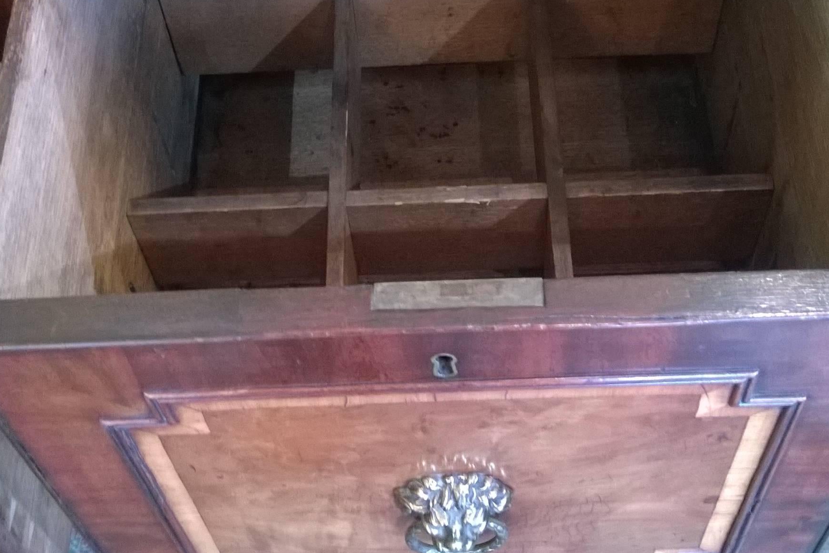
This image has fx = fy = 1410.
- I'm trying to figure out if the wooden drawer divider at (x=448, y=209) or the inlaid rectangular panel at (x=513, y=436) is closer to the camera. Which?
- The inlaid rectangular panel
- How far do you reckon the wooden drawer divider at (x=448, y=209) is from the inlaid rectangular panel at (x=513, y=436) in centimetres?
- 15.6 centimeters
